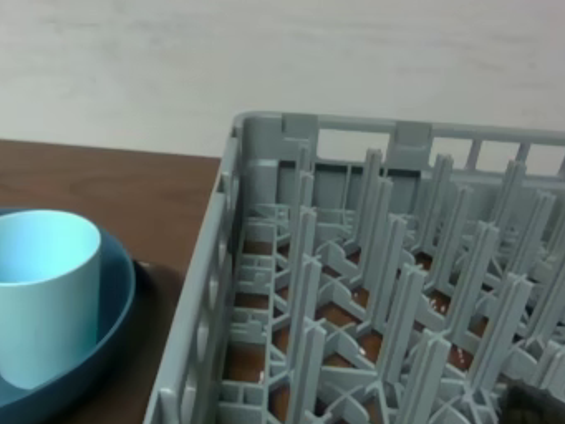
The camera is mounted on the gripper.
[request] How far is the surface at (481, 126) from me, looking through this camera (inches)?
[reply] 17.7
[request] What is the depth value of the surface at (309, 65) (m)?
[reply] 0.566
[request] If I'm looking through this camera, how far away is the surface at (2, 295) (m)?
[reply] 0.238
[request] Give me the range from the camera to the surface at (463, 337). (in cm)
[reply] 36.0
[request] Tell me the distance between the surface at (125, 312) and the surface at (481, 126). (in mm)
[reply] 316
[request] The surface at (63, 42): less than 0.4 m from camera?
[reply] no
